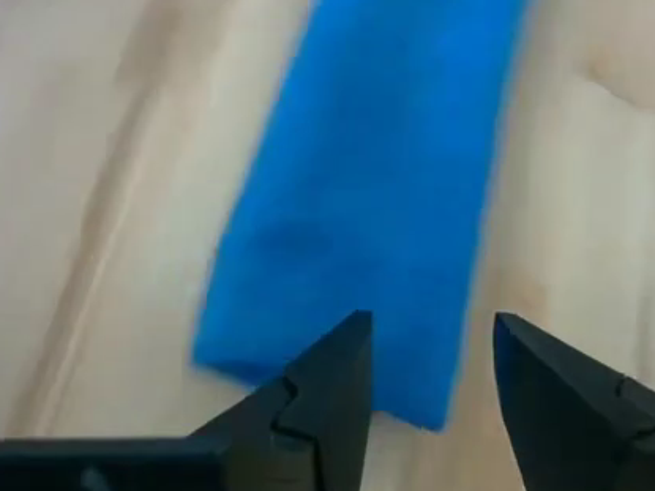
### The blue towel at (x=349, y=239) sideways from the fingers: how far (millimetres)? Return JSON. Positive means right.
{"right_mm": -21}

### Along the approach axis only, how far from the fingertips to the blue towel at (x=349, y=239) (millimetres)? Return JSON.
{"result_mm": 40}

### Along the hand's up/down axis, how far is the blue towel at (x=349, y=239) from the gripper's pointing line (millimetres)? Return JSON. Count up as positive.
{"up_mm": 7}

